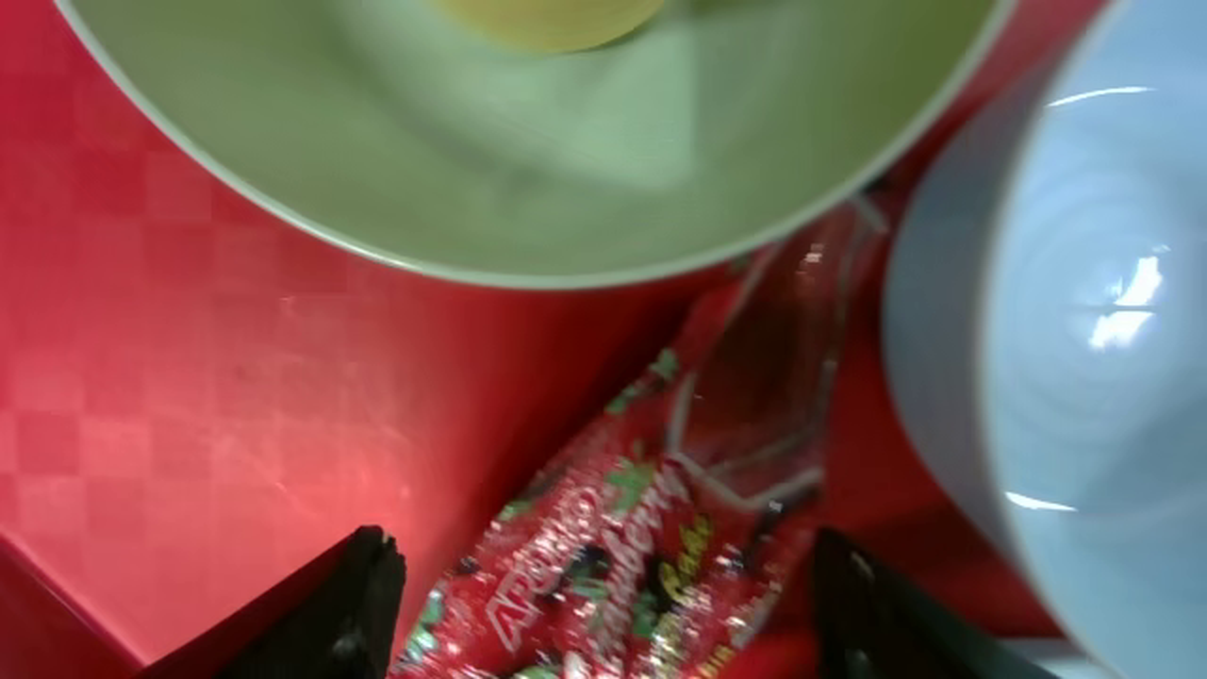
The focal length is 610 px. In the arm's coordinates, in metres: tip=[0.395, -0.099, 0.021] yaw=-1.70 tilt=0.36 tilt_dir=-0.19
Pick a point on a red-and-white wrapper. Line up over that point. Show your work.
Red-and-white wrapper: at (623, 547)
Spot straight below the gripper: (598, 500)
Offset right in the picture ~ 0.004 m
Offset up in the picture ~ -0.010 m
Picture right, in the arm's axes = (cos(yaw), sin(yaw)) = (cos(-1.70), sin(-1.70)) = (-0.129, -0.992)
Picture up, in the arm's axes = (-sin(yaw), cos(yaw)) = (0.992, -0.129)
Move = offset right * picture right + offset up * picture up = 0.004 * (-0.129, -0.992) + (-0.010) * (0.992, -0.129) = (-0.010, -0.003) m
Target = tip + move = (0.395, -0.099) + (-0.010, -0.003) = (0.385, -0.102) m
Distance to move = sqrt((-0.010)**2 + (-0.003)**2) = 0.010 m
Lined up to begin with (within 0.02 m)? 0.010 < 0.02, so yes
